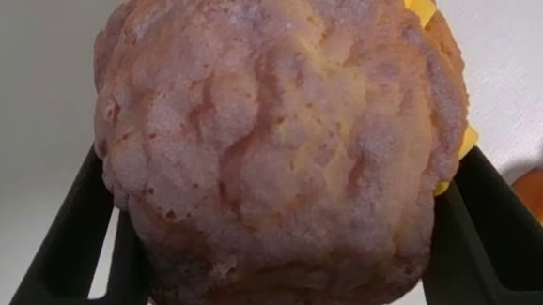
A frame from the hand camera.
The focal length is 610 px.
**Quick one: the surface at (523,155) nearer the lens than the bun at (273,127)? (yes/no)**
No

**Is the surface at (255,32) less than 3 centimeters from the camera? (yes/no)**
No

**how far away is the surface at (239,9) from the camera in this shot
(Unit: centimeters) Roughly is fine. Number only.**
8

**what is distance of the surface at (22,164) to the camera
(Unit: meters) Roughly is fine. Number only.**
0.21

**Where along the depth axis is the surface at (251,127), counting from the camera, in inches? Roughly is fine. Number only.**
3

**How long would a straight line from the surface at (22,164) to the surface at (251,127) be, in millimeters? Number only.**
152

